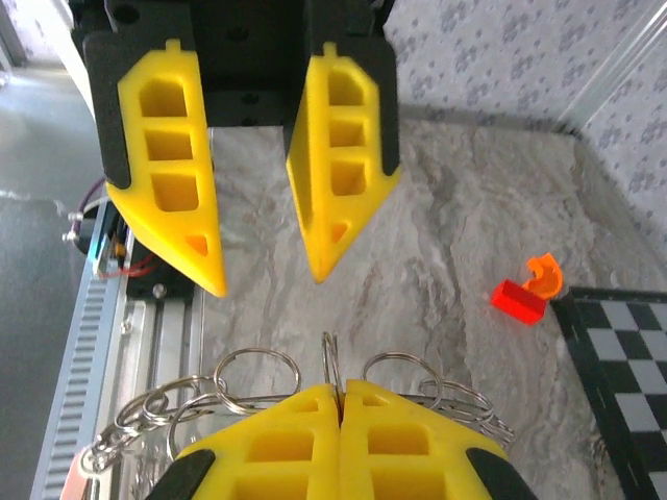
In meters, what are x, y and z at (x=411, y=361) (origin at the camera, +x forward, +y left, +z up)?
(0.470, -0.088, -0.129)

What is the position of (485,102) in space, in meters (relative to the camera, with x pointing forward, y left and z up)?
(0.800, -0.297, 0.293)

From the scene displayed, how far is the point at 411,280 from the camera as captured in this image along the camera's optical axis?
53.6cm

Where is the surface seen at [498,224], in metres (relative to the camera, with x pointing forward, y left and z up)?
(0.631, -0.254, 0.040)

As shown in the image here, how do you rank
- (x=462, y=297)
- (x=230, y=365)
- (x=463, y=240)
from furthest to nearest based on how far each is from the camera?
(x=463, y=240) > (x=462, y=297) > (x=230, y=365)

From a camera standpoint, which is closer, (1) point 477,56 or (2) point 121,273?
(2) point 121,273

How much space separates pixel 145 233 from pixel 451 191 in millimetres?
601

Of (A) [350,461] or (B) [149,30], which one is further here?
(B) [149,30]

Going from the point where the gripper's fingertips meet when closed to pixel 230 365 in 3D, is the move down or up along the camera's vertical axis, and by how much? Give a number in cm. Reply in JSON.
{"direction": "down", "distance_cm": 8.5}

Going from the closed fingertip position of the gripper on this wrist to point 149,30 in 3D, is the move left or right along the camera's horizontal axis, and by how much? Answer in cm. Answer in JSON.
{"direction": "left", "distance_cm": 4.9}

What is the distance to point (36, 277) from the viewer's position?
435mm

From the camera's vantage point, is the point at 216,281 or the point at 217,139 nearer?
the point at 216,281

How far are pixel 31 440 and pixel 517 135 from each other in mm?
845

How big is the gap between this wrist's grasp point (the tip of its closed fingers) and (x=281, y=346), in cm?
36.8

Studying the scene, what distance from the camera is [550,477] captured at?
430mm

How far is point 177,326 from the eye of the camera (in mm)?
439

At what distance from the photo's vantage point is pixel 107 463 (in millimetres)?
336

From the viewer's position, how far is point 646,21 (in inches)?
26.95

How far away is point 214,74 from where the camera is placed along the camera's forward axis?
0.142 meters

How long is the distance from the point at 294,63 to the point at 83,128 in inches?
21.81

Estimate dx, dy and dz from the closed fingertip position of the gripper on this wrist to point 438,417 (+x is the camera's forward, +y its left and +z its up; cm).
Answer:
(-1.9, -1.8, 0.5)

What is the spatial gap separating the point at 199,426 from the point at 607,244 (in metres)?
0.661

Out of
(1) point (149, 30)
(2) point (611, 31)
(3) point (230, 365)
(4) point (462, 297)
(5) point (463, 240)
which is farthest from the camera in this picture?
(2) point (611, 31)

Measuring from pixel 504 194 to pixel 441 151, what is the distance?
12.9cm

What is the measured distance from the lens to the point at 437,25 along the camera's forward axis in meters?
0.653

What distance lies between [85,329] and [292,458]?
42.7 cm

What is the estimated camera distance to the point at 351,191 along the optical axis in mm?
129
